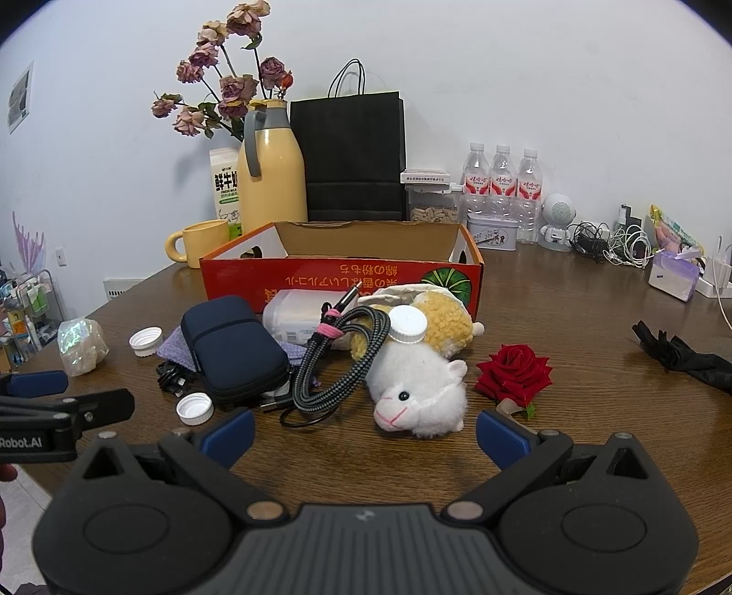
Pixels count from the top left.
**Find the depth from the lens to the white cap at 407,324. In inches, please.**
approx. 9.3 in

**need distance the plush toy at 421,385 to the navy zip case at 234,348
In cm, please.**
approx. 14.8 cm

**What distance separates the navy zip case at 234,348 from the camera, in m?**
approx. 0.254 m

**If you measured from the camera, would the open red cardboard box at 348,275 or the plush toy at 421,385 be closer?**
the plush toy

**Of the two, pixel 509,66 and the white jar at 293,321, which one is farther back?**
pixel 509,66

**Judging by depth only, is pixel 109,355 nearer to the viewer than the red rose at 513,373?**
no

